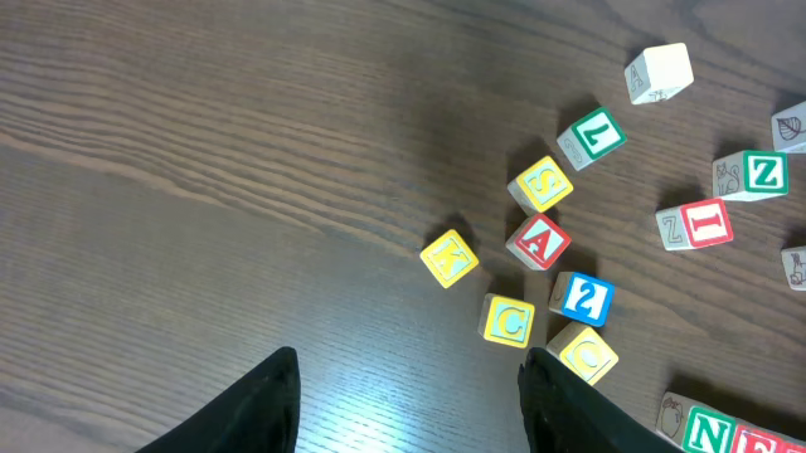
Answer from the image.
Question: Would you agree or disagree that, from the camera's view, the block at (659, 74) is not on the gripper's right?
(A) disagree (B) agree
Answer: (A) disagree

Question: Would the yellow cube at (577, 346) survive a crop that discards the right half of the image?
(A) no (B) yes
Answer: (A) no

